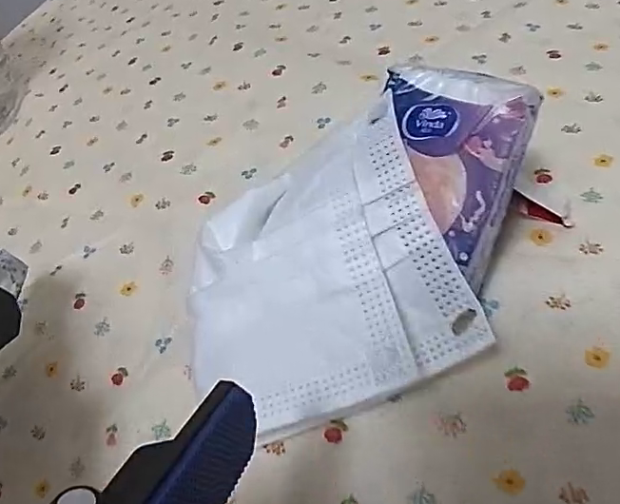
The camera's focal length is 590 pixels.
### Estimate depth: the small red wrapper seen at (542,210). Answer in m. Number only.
0.195

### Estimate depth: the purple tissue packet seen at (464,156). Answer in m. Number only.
0.167

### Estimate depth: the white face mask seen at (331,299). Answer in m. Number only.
0.174

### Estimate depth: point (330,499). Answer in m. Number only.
0.158

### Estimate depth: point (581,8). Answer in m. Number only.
0.278

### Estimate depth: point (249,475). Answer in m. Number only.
0.171

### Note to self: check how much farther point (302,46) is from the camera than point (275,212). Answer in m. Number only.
0.116

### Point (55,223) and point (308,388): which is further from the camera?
point (55,223)

